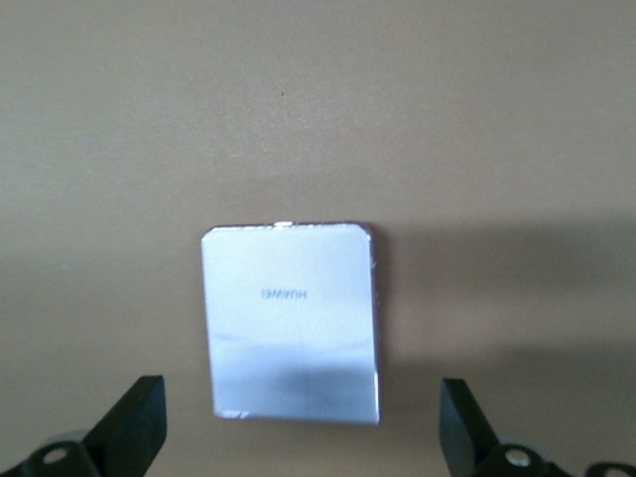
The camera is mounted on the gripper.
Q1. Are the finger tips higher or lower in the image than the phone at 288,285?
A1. lower

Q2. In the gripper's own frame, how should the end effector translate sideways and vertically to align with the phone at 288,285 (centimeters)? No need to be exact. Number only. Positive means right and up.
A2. [-1, 3]

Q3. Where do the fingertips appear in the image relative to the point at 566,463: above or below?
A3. above

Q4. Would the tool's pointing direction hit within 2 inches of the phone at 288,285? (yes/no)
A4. yes

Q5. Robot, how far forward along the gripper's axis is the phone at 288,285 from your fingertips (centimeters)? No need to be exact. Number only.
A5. 4

